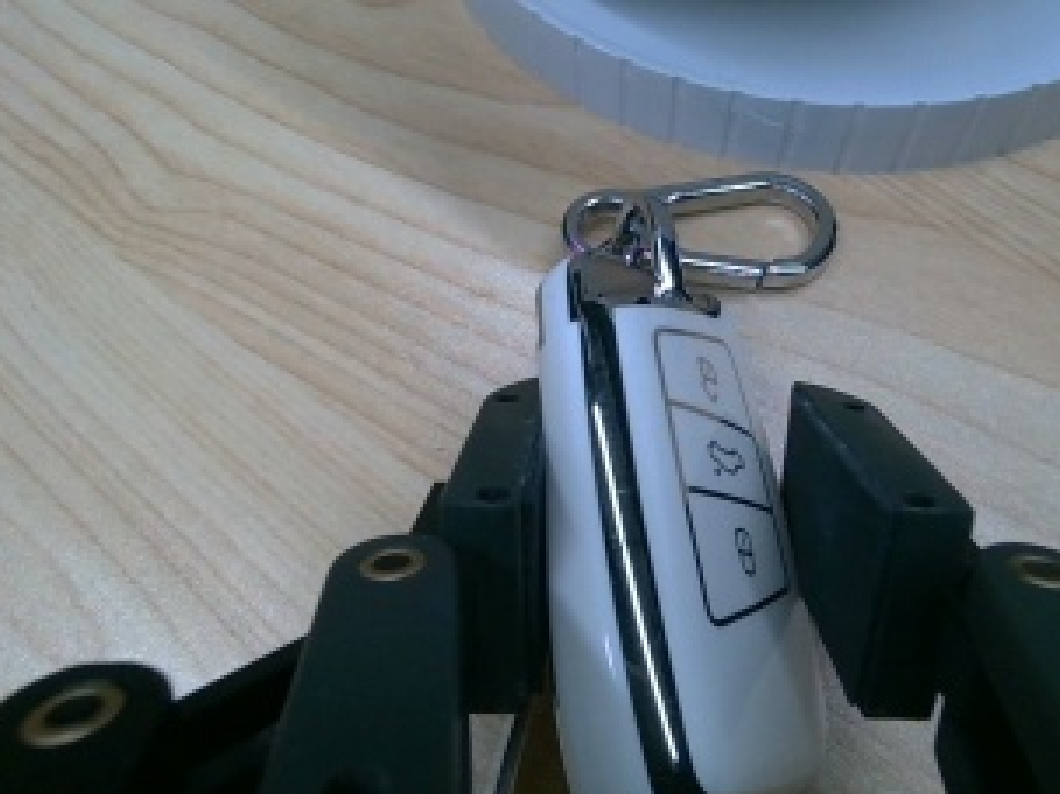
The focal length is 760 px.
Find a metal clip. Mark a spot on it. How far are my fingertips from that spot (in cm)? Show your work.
Where the fingertips would meet: at (671, 463), depth ≈ 11.2 cm
Metal clip: at (645, 208), depth ≈ 12.0 cm
Forward = object depth - fingertip depth = 12.0 - 11.2 = 0.8 cm
Right of the fingertips ≈ -0.3 cm
Down from the fingertips ≈ -4.0 cm
Distance = sqrt(forward^2 + right^2 + down^2) = sqrt(0.8^2 + (-0.3)^2 + (-4.0)^2) = 4.1 cm
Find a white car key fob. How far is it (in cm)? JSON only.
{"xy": [680, 631], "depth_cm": 7.6}
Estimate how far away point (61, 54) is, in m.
0.15
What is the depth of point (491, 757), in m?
0.09
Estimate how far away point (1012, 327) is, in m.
0.12
